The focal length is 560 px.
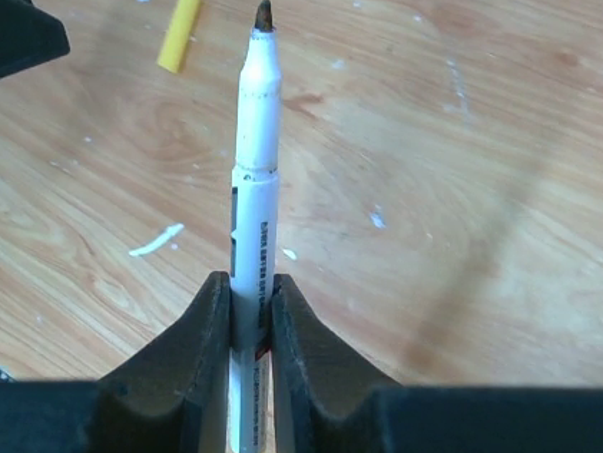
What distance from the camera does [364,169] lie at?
251mm

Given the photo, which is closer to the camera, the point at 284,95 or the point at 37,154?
the point at 284,95

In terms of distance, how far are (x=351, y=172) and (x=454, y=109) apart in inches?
2.02

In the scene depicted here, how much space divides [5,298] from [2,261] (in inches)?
0.85

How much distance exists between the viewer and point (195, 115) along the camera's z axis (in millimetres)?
279

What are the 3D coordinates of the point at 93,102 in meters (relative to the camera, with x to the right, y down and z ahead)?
(-0.115, -0.069, 0.299)

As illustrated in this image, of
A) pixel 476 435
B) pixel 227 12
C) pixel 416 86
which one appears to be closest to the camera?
pixel 476 435

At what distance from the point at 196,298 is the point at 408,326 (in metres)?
0.14

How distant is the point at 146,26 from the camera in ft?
0.96

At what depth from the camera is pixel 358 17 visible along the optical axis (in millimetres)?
258

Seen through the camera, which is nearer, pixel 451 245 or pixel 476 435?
pixel 476 435

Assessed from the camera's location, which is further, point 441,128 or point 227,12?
point 227,12

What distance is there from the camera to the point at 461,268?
236mm

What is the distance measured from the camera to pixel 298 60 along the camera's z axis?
0.868 feet

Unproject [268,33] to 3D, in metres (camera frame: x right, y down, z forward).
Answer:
(-0.006, -0.035, 0.099)

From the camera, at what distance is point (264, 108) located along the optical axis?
0.344ft

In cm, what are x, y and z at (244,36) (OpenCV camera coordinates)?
(-2.9, -9.5, 27.4)

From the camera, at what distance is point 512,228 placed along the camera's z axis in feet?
0.76

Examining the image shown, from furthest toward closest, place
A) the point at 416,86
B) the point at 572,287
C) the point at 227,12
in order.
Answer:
the point at 227,12 → the point at 416,86 → the point at 572,287

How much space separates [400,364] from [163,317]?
4.58 inches

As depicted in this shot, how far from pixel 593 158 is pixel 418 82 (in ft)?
0.25

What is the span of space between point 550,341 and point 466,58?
12.1cm

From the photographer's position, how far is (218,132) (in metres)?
0.28
